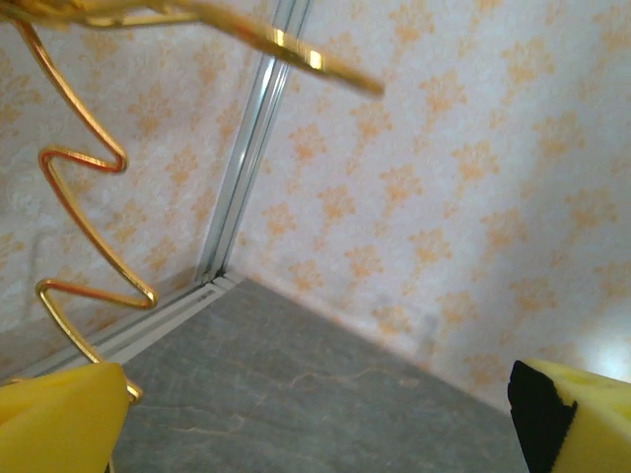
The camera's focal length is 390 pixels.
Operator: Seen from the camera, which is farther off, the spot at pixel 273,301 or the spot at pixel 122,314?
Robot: the spot at pixel 273,301
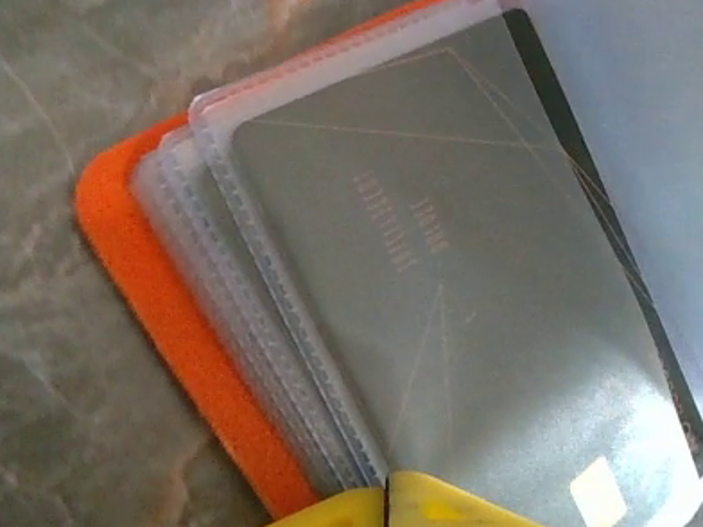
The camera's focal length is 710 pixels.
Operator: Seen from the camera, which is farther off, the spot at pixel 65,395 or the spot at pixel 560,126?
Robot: the spot at pixel 560,126
